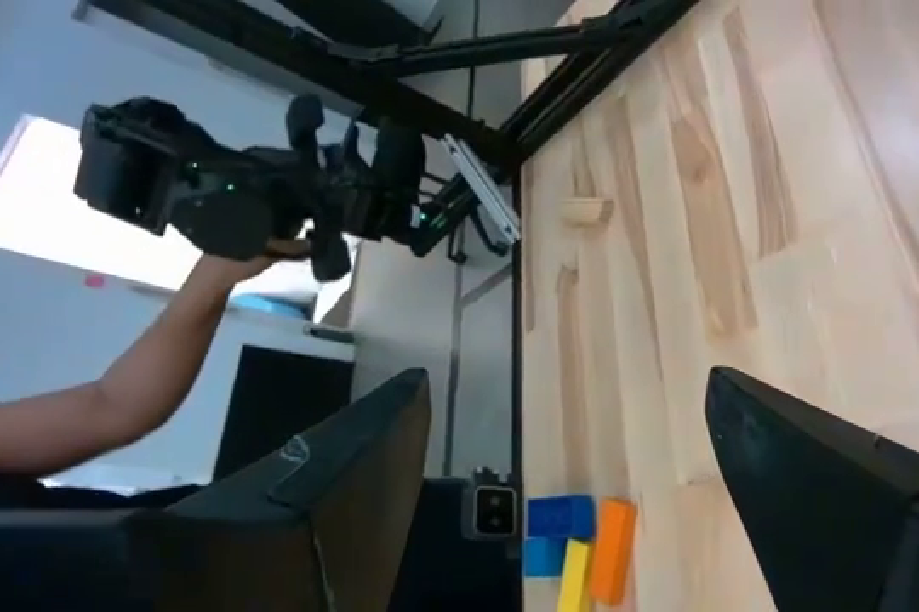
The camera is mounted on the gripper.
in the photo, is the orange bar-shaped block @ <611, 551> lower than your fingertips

Yes.

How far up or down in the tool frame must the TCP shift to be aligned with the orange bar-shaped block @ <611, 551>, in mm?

The gripper's vertical error to the orange bar-shaped block @ <611, 551>, expressed in its own frame, is 261 mm down.

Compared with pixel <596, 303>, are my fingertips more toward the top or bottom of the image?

The fingertips are nearer the bottom of the image than pixel <596, 303>.

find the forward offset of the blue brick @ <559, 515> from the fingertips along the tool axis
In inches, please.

The fingertips would draw even with the blue brick @ <559, 515> after a forward move of 10.5 in.

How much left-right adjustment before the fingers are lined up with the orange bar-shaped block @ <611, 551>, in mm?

For the fingers to line up with the orange bar-shaped block @ <611, 551>, the hand should shift 50 mm right.

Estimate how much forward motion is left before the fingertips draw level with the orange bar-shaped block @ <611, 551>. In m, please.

The gripper's remaining advance to be level with the orange bar-shaped block @ <611, 551> is 0.223 m.

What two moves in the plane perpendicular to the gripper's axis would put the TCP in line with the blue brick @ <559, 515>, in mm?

To line the gripper up with the blue brick @ <559, 515> in its own frame, it should move 13 mm right and 266 mm down.

